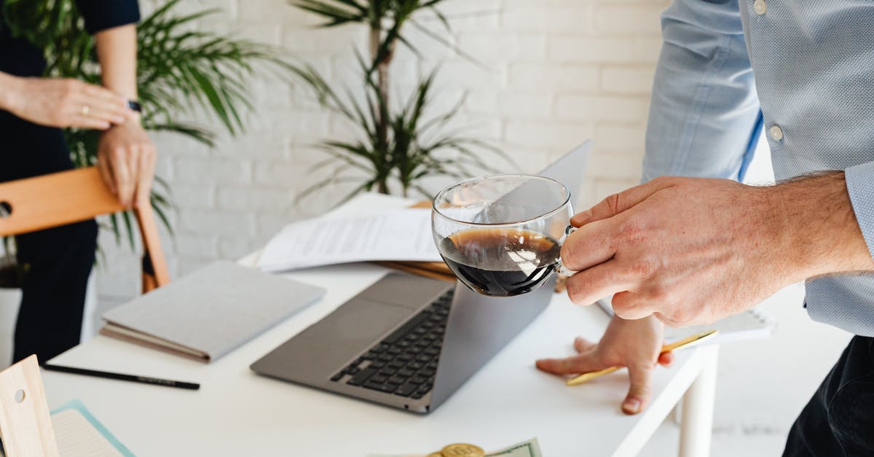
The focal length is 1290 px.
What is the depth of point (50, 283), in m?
2.054
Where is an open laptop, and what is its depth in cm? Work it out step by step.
Location: (414, 333)
Edges: (274, 377), (581, 181)
Size in pixels = sqrt((581 - 274)^2 + (377 - 181)^2) = 364 px
Actual size ≈ 36.7 cm
Distance = focal length * actual size / size in pixels = 1290 * 36.7 / 364 = 130.1 cm
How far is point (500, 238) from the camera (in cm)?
105.8
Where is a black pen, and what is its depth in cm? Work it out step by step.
Location: (123, 377)
Edges: (41, 365), (198, 388)
Size in pixels = sqrt((198 - 41)^2 + (388 - 365)^2) = 159 px
Actual size ≈ 15.5 cm
Distance = focal length * actual size / size in pixels = 1290 * 15.5 / 159 = 125.8 cm
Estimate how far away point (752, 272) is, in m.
1.052
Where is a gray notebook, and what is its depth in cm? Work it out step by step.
Location: (209, 311)
Edges: (100, 331), (323, 290)
Size in pixels = sqrt((323 - 100)^2 + (331 - 290)^2) = 227 px
Actual size ≈ 24.6 cm
Distance = focal length * actual size / size in pixels = 1290 * 24.6 / 227 = 139.8 cm
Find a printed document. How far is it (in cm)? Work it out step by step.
Location: (352, 240)
Edges: (261, 254), (429, 231)
Size in pixels = sqrt((429 - 261)^2 + (254 - 231)^2) = 170 px
Actual size ≈ 21.1 cm
Distance = focal length * actual size / size in pixels = 1290 * 21.1 / 170 = 160.1 cm
